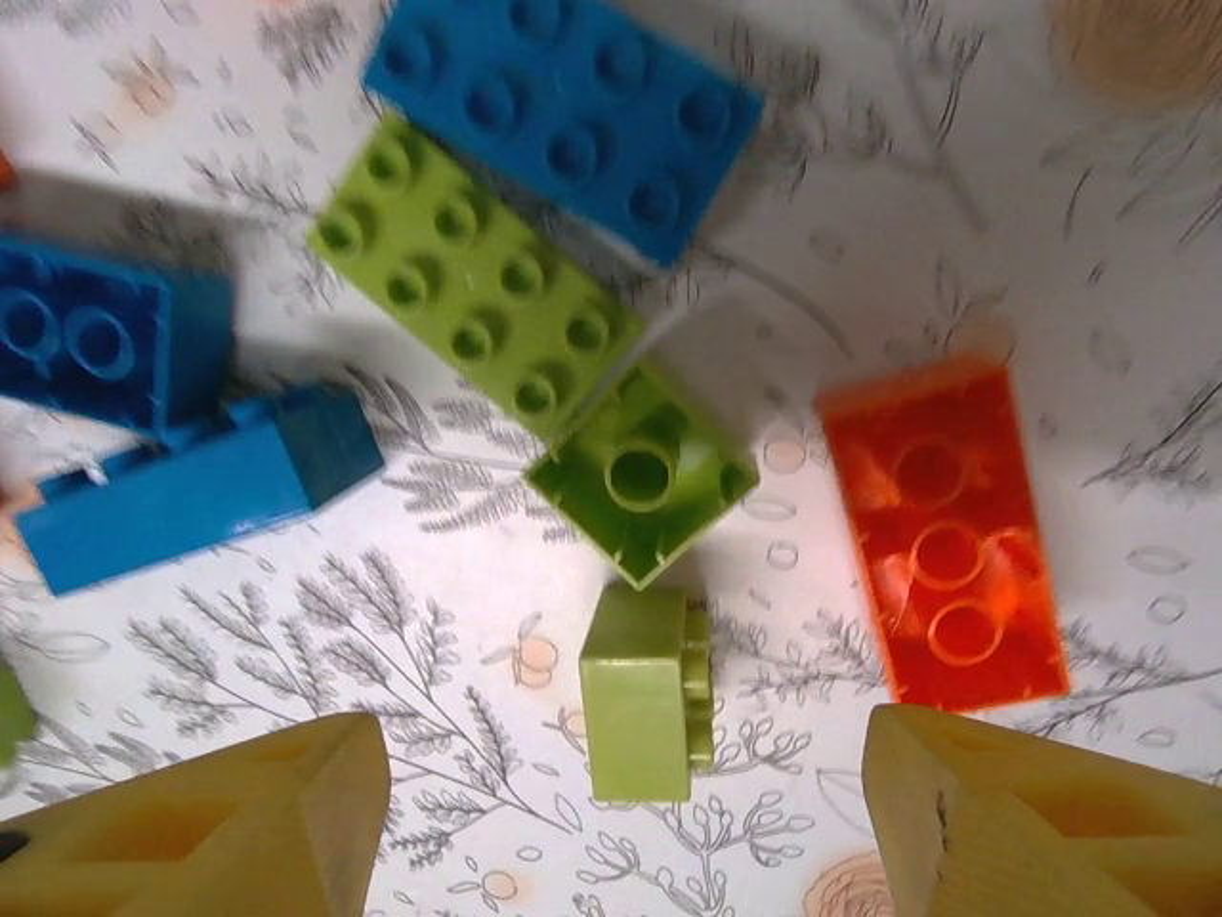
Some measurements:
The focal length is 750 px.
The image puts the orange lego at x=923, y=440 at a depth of 5.1in.
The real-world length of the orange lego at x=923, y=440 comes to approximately 2.5in.
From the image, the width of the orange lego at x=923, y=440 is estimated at 1.2in.
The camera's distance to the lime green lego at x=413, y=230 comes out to 5.6in.
